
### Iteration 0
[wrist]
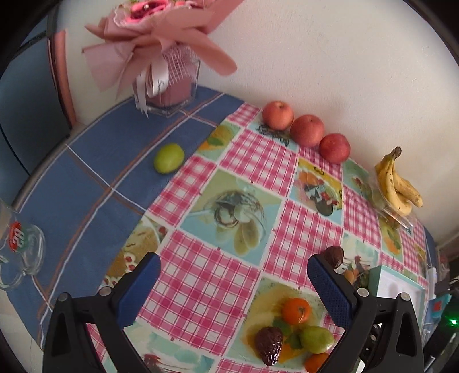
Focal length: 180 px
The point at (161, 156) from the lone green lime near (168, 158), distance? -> The Euclidean distance from the point at (161, 156) to the lone green lime near (168, 158) measures 1 cm.
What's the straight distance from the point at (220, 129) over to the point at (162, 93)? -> The point at (220, 129) and the point at (162, 93) sit about 14 cm from each other.
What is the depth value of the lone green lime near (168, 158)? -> The lone green lime near (168, 158) sits 24 cm from the camera.
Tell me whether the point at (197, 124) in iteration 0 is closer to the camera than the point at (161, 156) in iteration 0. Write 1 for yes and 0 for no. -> 0

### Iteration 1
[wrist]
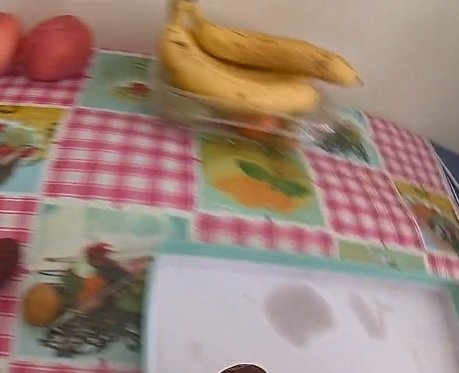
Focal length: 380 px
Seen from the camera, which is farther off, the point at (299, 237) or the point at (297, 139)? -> Out of the point at (299, 237) and the point at (297, 139), the one further from the camera is the point at (297, 139).

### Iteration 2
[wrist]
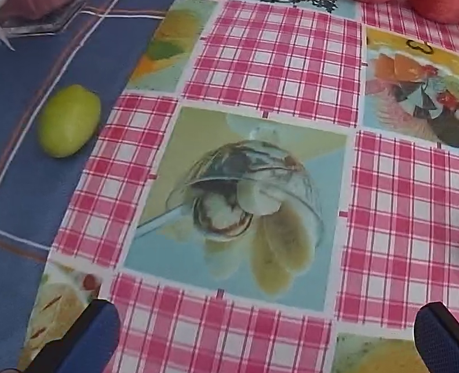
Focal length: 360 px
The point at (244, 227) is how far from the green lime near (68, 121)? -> Taking depth into account, the green lime near (68, 121) and the point at (244, 227) are 13 cm apart.
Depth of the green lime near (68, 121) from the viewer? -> The distance from the camera to the green lime near (68, 121) is 21 cm.

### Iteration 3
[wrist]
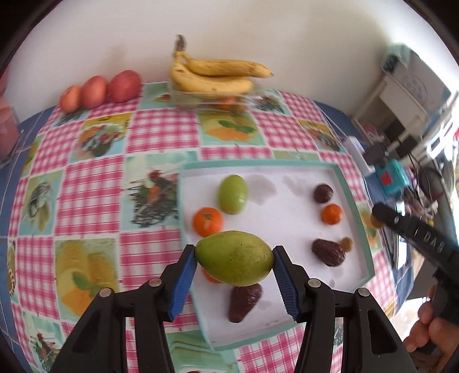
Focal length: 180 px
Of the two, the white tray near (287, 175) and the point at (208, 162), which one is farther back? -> Between the white tray near (287, 175) and the point at (208, 162), the object deeper in the scene is the white tray near (287, 175).

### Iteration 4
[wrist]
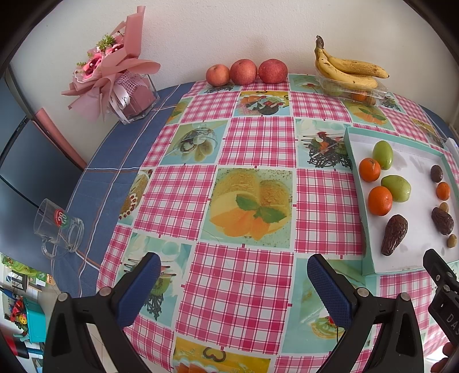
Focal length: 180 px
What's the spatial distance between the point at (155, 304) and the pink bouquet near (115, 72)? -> In the real scene, the point at (155, 304) and the pink bouquet near (115, 72) are separated by 46 cm, point to point.
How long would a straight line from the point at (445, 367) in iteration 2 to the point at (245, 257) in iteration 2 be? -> A straight line from the point at (445, 367) in iteration 2 to the point at (245, 257) in iteration 2 would be 13 cm long.
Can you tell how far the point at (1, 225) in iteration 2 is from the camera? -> From where the picture was taken, the point at (1, 225) in iteration 2 is about 21 cm away.
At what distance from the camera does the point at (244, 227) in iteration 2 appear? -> In camera coordinates, the point at (244, 227) in iteration 2 has a depth of 20 cm.
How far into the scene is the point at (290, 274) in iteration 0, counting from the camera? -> The z-distance from the camera to the point at (290, 274) in iteration 0 is 22 cm.
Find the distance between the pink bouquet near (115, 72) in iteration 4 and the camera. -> The pink bouquet near (115, 72) in iteration 4 has a depth from the camera of 25 cm.
